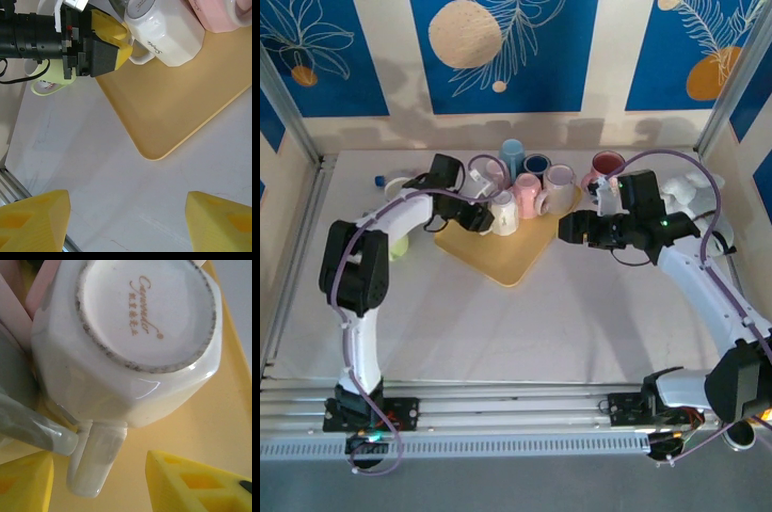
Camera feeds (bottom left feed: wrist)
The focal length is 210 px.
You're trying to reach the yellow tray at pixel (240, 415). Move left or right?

right

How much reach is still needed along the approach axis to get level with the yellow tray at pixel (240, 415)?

8.8 cm

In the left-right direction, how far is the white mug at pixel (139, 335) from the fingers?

right by 1.1 cm

